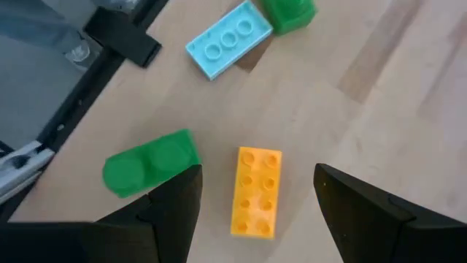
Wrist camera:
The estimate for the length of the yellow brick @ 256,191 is 6.2cm.
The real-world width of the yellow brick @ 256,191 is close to 3.1cm.
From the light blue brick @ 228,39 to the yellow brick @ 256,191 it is 11.8cm.
